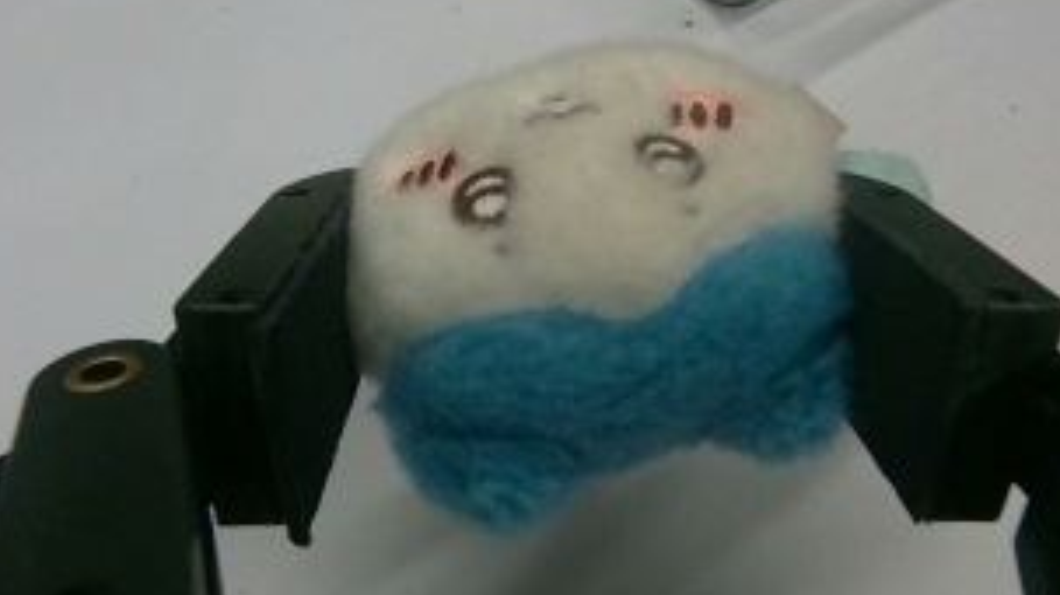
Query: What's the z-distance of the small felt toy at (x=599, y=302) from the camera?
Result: Looking through the camera, the small felt toy at (x=599, y=302) is about 7.3cm away.
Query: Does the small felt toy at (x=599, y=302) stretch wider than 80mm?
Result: no
